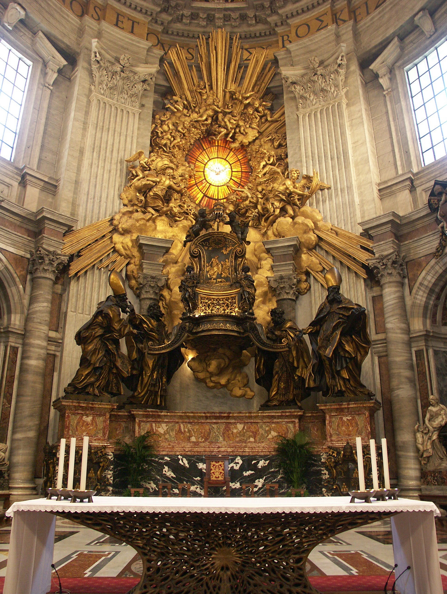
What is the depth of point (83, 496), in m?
4.021
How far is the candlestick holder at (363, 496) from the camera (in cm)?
407.5
